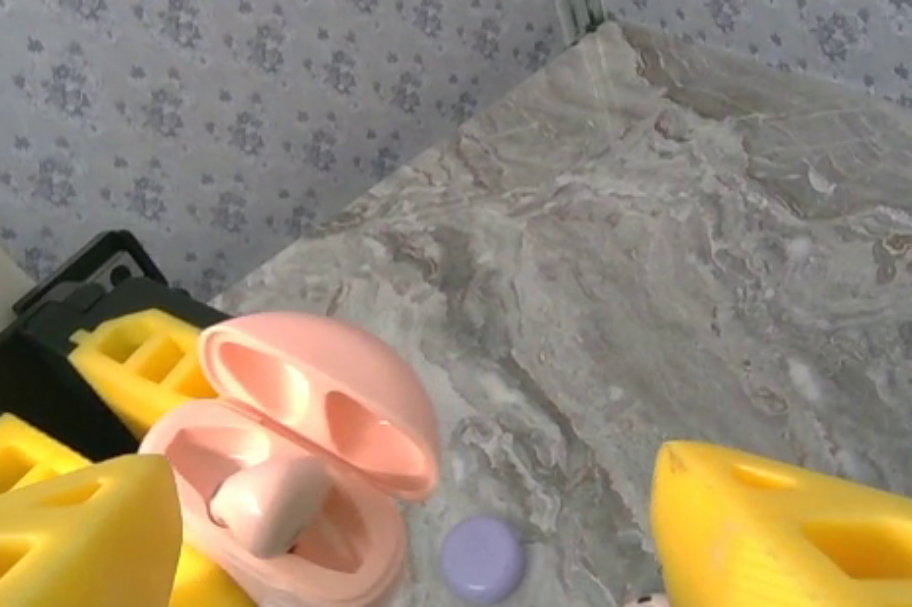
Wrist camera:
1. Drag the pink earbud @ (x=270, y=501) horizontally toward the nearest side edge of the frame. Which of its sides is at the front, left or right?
left
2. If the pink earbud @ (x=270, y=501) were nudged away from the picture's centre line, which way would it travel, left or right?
left
